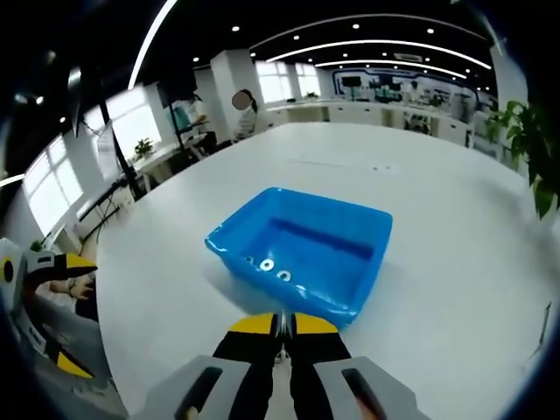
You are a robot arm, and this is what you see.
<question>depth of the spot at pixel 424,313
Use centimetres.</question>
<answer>12.3cm.</answer>
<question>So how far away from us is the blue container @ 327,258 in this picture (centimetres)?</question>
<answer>20.1cm.</answer>
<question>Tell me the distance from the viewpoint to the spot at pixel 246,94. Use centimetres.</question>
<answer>163.7cm.</answer>
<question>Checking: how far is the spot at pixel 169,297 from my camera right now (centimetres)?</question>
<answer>19.6cm.</answer>
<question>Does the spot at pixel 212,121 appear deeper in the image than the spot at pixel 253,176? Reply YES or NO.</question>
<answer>YES.</answer>
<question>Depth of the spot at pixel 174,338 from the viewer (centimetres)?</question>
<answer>15.1cm.</answer>
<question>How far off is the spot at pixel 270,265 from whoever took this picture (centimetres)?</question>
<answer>20.7cm.</answer>
